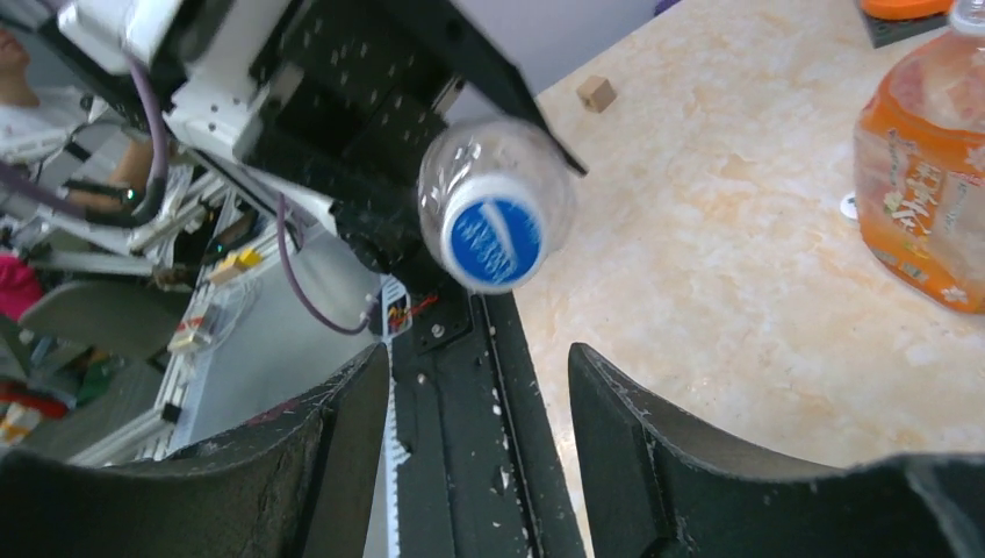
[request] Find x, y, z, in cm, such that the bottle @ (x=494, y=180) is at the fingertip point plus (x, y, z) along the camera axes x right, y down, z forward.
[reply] (0.4, -4.8, -1.3)
